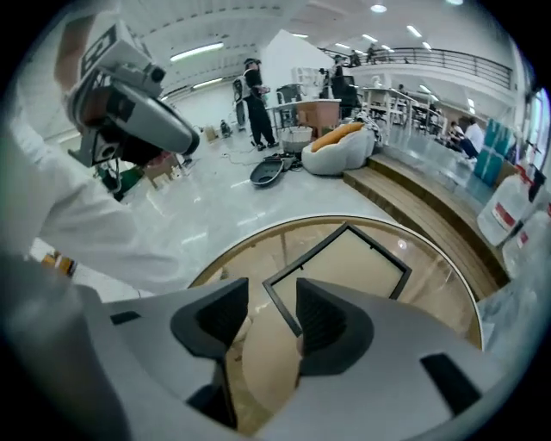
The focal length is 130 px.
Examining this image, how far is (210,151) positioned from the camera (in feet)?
10.819

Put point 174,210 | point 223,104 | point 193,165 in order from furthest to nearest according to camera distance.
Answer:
point 223,104 > point 193,165 > point 174,210

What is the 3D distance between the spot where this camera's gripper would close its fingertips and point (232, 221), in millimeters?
937

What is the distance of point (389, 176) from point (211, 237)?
1607 millimetres

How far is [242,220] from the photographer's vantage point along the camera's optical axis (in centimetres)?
98.6

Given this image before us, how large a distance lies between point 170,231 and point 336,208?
1443mm

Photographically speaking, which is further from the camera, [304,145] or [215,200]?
[304,145]

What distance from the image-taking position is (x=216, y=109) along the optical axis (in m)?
4.776

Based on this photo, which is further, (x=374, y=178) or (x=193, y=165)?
(x=193, y=165)

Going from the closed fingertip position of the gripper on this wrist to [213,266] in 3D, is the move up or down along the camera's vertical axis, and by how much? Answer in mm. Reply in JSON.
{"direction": "down", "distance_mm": 48}

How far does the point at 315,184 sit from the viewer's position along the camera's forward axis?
118.6 cm

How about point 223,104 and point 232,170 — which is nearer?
point 232,170

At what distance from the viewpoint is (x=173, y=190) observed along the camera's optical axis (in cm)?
171.5

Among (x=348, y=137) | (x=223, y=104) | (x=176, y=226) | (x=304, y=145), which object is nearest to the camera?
(x=348, y=137)

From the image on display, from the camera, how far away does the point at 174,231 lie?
1.014 meters

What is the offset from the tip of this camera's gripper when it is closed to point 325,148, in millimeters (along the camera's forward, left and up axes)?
(934, -466, 667)

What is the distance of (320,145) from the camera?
109.9 cm

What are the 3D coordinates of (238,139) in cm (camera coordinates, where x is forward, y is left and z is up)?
(374.5, 116.8, 248.3)

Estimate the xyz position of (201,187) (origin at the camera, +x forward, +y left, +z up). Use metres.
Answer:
(1.575, 0.975, 0.398)

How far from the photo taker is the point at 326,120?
151.3cm

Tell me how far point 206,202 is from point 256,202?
576 millimetres

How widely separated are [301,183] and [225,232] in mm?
833

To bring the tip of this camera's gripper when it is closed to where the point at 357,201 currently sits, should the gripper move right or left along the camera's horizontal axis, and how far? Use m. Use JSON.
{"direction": "right", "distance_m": 0.679}

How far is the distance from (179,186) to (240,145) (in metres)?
1.983

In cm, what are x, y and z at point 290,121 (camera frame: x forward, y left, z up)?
(262.2, -37.5, 221.9)

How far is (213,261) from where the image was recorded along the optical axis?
244 millimetres

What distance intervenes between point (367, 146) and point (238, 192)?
134.6cm
